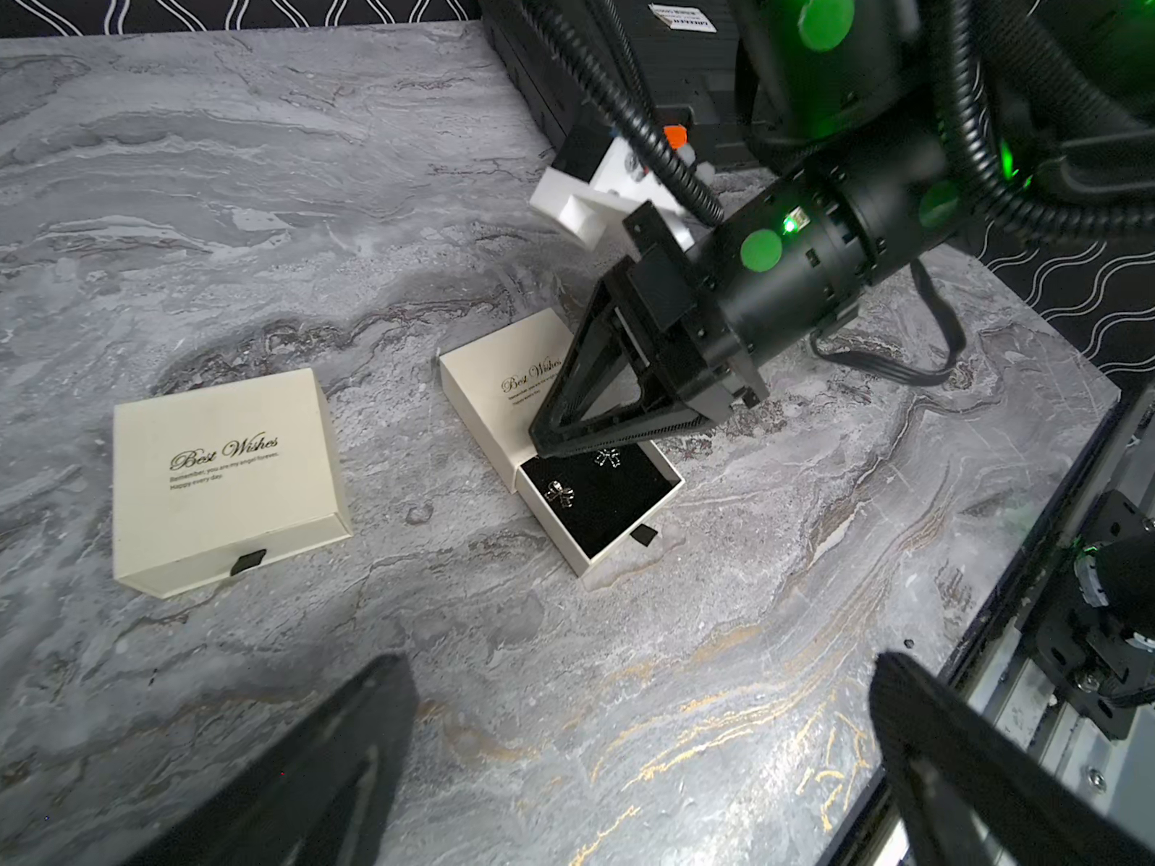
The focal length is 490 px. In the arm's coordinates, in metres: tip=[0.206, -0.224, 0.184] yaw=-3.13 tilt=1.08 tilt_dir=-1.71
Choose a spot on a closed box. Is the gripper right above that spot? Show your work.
Closed box: at (219, 480)
Spot straight below the gripper: (545, 727)
Gap right in the image ≈ -0.159 m
Gap up in the image ≈ 0.086 m
Image right, in the arm's axes = (cos(yaw), sin(yaw)) = (cos(-3.13), sin(-3.13)) = (-1.000, -0.012)
Image up, in the arm's axes = (-sin(yaw), cos(yaw)) = (0.012, -1.000)
Move = gap right · image right + gap up · image up = -0.159 · (-1.000, -0.012) + 0.086 · (0.012, -1.000) = (0.160, -0.084) m
Goal = tip + move = (0.206, -0.224) + (0.160, -0.084) = (0.366, -0.308) m
Distance to move = √(0.160² + (-0.084)²) = 0.181 m
Lined up (within 0.02 m)? 0.181 ≥ 0.02, so no
